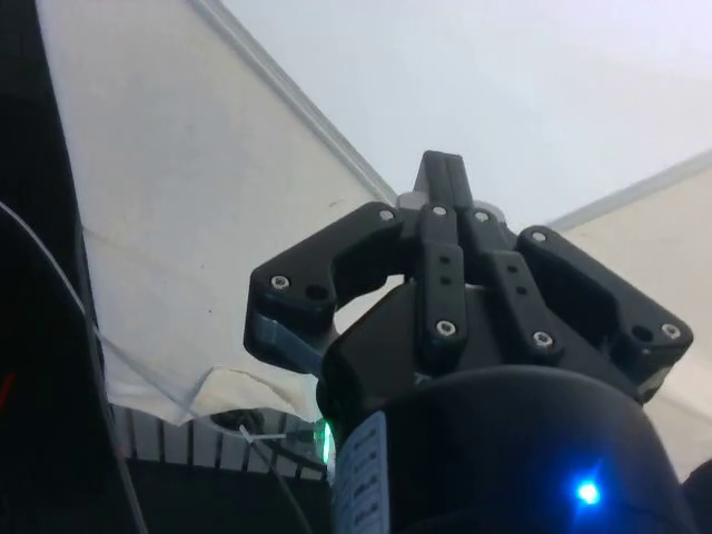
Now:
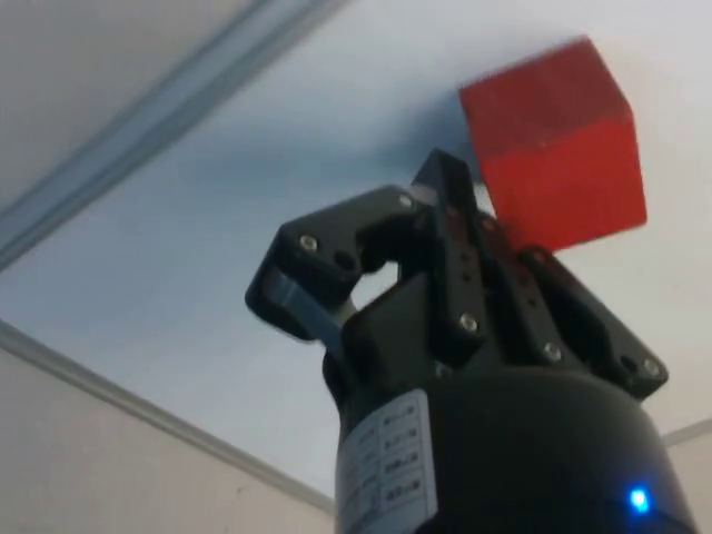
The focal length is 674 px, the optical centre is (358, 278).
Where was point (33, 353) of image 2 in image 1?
out of view
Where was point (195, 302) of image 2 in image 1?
out of view
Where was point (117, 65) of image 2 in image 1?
out of view
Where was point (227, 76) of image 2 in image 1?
out of view
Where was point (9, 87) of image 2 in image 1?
out of view
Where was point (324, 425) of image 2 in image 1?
[407, 107]
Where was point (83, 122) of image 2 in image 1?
out of view
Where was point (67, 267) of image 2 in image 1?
out of view
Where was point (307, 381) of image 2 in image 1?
[398, 44]
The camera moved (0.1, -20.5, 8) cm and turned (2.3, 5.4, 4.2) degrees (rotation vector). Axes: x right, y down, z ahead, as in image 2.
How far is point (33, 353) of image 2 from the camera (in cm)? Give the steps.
Match in image 1: out of view, so can't triangulate
Estimated depth ≈ 36.1 cm
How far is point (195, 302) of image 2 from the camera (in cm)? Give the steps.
Match in image 1: out of view, so can't triangulate
Estimated depth ≈ 34.1 cm
